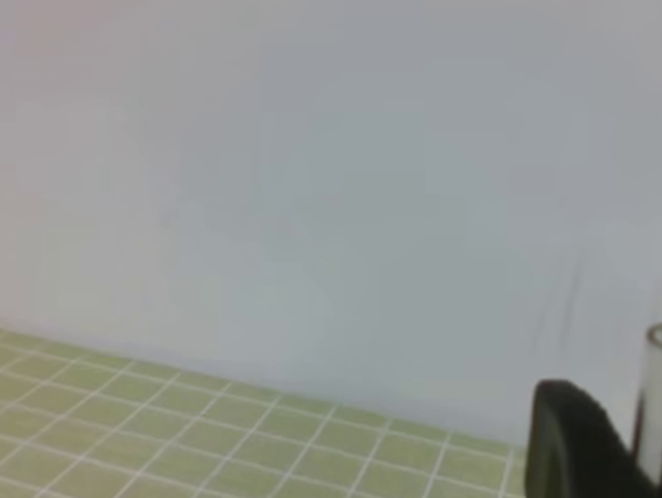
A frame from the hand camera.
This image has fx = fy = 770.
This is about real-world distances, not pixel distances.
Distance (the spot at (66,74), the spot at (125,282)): 18.0cm
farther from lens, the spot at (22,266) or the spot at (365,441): The spot at (22,266)
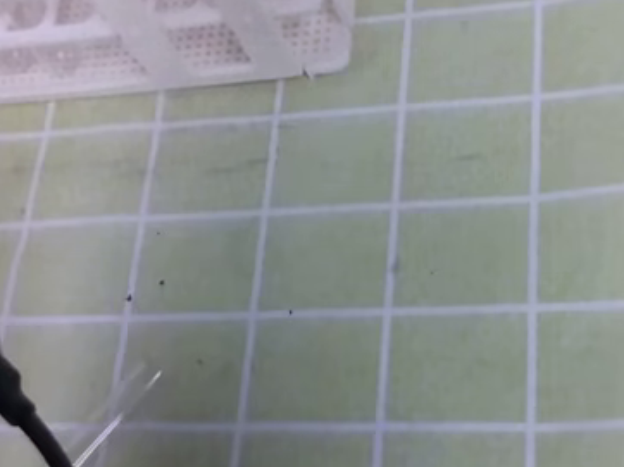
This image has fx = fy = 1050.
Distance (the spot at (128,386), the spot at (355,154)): 11.4cm
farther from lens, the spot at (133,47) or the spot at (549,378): The spot at (133,47)
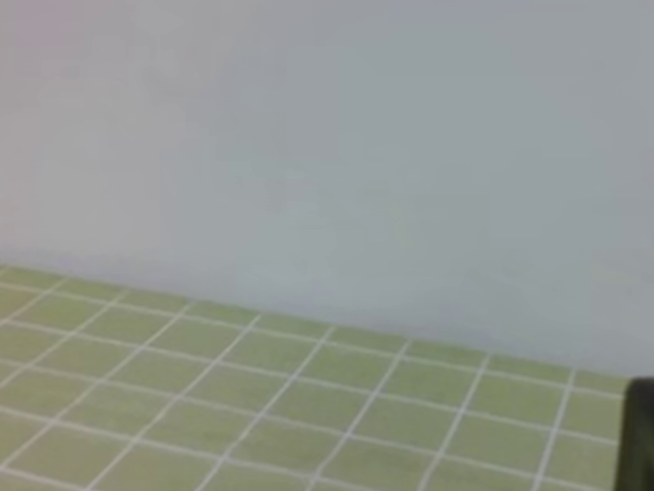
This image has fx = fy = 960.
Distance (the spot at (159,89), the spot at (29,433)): 21.2cm
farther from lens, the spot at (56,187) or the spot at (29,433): The spot at (56,187)
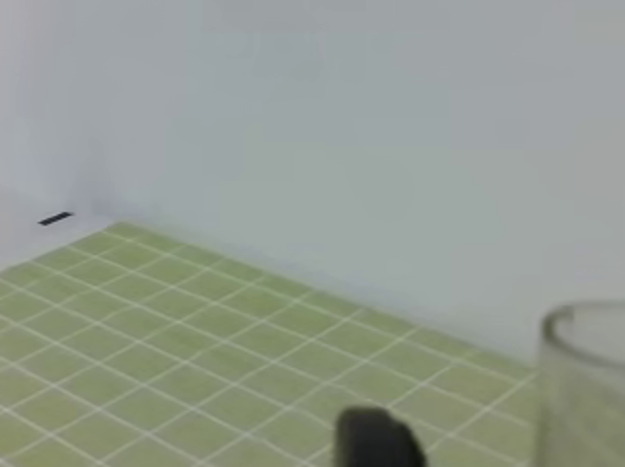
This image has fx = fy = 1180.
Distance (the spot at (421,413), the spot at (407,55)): 23.4cm
